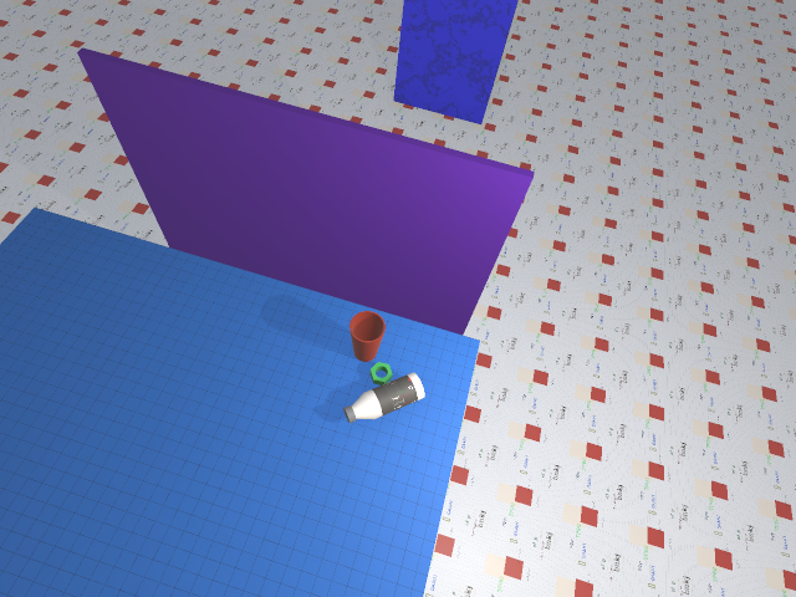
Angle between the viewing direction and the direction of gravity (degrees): 32
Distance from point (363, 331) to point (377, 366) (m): 0.07
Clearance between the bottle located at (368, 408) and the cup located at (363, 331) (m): 0.06
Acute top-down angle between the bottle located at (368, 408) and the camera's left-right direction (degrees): 26
